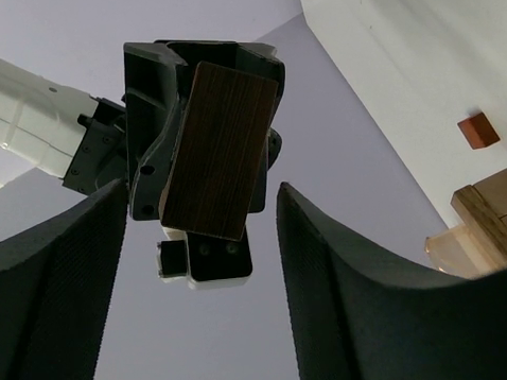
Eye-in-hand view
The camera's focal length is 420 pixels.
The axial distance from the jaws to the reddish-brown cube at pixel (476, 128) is 6.7 in.
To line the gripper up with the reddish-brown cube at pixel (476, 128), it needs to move 9.6 in to the right.
